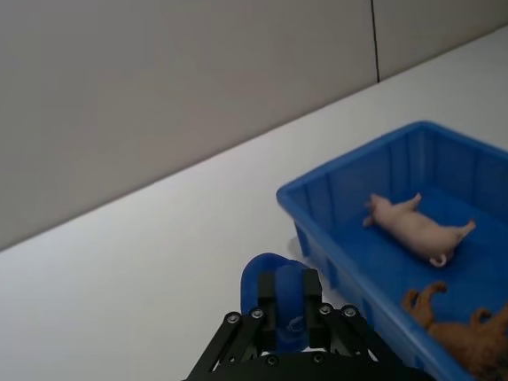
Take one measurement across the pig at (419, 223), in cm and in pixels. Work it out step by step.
True size ≈ 8.8 cm
Endpoints: (370, 195), (457, 245)
Size in pixels = sqrt((457 - 370)^2 + (245 - 195)^2) = 100 px
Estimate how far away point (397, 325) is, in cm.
18.4
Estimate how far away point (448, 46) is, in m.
0.675
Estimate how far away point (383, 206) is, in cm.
31.4
